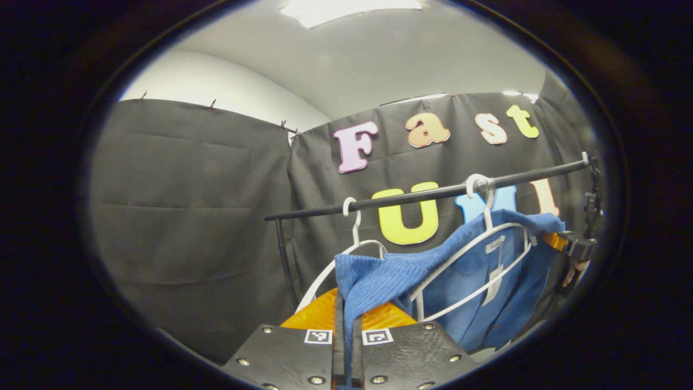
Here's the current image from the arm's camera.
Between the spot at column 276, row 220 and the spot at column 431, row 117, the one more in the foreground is the spot at column 276, row 220.
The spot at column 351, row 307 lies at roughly 3.6 inches from the camera.
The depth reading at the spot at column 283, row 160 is 44.3 inches.
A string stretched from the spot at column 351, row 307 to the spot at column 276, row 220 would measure 14.6 inches.
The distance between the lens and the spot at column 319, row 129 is 43.9 inches.
